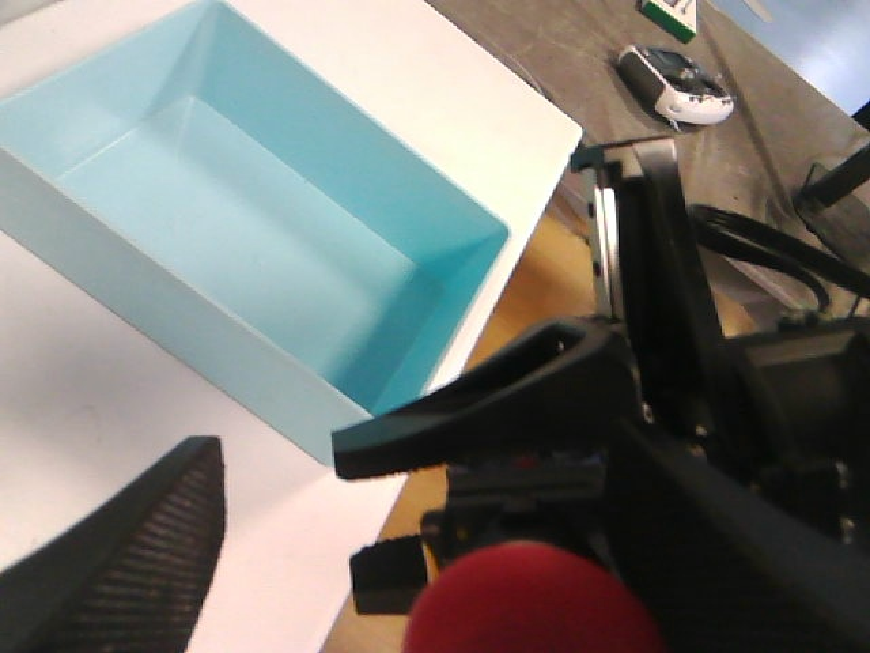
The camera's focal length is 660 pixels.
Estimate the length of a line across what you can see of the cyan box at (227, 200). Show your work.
True size ≈ 31.8 cm
Edge pixels: (57, 75), (440, 356)
Apparent size = √((440 − 57)² + (356 − 75)²) = 475 px
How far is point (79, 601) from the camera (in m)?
0.072
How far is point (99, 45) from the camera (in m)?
0.596
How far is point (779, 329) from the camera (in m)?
0.174
